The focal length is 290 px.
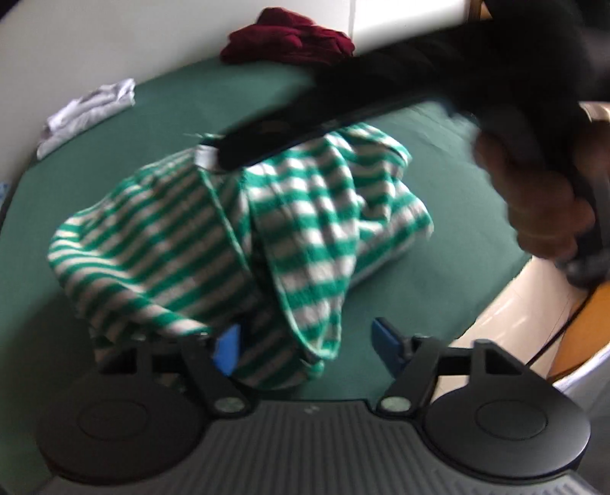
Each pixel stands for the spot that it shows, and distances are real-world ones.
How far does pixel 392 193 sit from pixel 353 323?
0.092 meters

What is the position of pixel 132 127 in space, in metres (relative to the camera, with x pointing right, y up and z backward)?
(-0.297, 0.206, -0.356)

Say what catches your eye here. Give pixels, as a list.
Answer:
- striped garment [214,236]

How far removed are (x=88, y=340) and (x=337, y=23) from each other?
3.205ft

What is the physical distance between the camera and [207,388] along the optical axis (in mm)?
65

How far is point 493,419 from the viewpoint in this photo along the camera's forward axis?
1.92 inches

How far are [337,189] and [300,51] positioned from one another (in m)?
0.499

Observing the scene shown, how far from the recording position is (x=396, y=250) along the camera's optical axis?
19.9cm

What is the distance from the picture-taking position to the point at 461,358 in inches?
3.26

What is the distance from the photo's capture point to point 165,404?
0.180ft

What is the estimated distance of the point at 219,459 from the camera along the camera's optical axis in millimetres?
43

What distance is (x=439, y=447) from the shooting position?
0.045 metres

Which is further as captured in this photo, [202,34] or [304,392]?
[202,34]

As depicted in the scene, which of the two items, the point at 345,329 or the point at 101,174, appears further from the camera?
the point at 101,174

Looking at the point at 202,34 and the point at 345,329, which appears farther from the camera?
the point at 202,34

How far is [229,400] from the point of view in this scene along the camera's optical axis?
61 millimetres

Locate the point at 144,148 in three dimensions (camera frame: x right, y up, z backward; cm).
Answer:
(-22.9, 14.2, -31.2)

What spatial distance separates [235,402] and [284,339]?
85 mm
